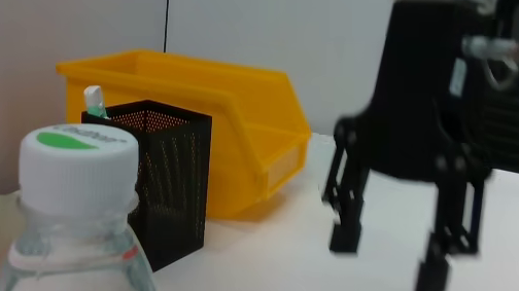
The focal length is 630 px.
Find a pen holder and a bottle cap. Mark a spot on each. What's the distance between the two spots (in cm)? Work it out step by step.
Pen holder: at (167, 221), depth ≈ 46.1 cm
Bottle cap: at (78, 168), depth ≈ 16.3 cm
Gap in the image plane ≈ 7.9 cm
Depth gap = 46.1 - 16.3 = 29.8 cm
Straight-line distance = sqrt(gap in the image plane^2 + depth gap^2) = sqrt(7.9^2 + 29.8^2) = 30.8 cm
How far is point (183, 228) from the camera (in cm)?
48.0
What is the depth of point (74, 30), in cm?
72.8
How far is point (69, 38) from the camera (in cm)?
72.2
